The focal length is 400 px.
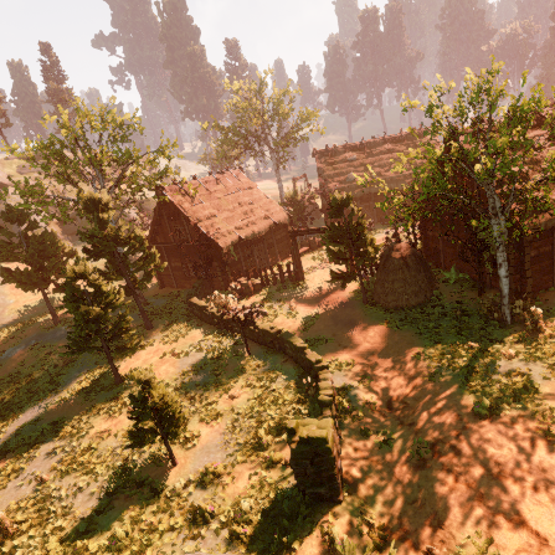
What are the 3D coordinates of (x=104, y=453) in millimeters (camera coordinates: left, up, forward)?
(6247, -6480, 15272)

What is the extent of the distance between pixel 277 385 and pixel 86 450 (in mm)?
7422

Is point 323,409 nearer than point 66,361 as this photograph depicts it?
Yes

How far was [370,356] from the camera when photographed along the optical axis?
17161 millimetres

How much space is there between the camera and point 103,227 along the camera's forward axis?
2373cm

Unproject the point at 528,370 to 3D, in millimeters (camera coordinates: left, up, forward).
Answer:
(-8788, -3250, 13117)

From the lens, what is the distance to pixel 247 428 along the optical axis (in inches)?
564

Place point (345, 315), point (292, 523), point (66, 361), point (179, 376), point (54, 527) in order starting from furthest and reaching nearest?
point (66, 361) → point (345, 315) → point (179, 376) → point (54, 527) → point (292, 523)

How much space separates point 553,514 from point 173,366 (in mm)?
16129

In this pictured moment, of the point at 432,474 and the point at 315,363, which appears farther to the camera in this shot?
the point at 315,363

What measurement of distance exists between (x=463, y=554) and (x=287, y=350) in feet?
35.3

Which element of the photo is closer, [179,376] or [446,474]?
[446,474]

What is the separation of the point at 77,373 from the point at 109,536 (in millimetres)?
12768

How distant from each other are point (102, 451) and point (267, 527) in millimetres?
8061

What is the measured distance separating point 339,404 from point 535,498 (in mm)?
6585

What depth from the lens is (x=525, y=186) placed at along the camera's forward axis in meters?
12.8

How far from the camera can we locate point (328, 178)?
130 ft

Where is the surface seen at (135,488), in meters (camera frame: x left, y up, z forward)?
(4.41, -6.69, 13.08)

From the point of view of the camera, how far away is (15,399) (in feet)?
73.2

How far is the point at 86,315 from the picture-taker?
58.1 feet

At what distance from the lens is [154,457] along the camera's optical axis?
14.2 meters

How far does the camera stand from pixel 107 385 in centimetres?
1999

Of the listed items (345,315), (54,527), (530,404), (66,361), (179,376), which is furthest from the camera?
(66,361)
